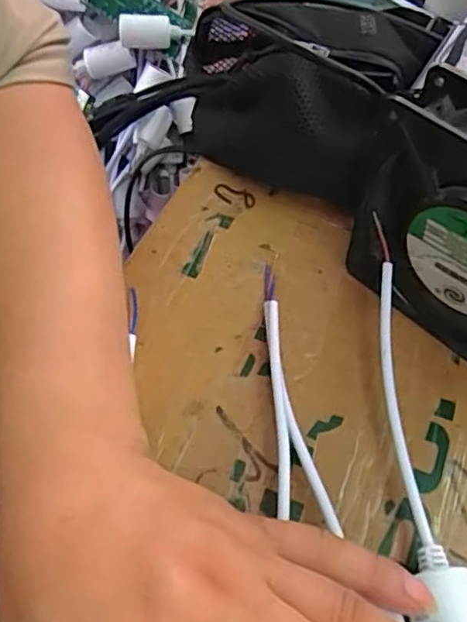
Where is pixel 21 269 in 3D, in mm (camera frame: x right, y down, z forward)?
(-88, -18, 266)

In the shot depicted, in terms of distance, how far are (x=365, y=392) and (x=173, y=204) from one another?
0.541 feet

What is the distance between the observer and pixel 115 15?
567mm

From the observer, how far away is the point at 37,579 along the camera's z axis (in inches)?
7.82

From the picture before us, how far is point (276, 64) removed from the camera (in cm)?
37.5

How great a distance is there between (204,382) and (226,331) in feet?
0.103

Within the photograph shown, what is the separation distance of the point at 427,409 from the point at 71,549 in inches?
7.00

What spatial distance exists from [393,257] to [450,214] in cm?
5.6

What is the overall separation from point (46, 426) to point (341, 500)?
0.131 m

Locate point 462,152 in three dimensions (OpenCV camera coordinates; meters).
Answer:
(0.098, -0.068, 0.255)

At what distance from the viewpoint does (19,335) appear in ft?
0.823

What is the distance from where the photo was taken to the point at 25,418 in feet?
0.765

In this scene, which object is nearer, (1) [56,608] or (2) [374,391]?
(1) [56,608]

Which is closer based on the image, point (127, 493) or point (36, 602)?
point (36, 602)

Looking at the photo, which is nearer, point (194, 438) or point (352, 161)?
point (194, 438)

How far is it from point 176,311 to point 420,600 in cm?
18.3

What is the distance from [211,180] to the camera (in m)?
0.391

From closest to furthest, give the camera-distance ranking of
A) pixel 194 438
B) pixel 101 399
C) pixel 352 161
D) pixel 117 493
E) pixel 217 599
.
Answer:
pixel 217 599 → pixel 117 493 → pixel 101 399 → pixel 194 438 → pixel 352 161

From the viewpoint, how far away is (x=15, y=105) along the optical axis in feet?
0.915

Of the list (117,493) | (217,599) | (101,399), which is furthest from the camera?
(101,399)

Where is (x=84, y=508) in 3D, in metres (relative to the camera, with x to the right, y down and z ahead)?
(-0.049, 0.065, 0.213)

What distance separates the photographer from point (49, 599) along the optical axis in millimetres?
193

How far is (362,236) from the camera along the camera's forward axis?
33.3 cm
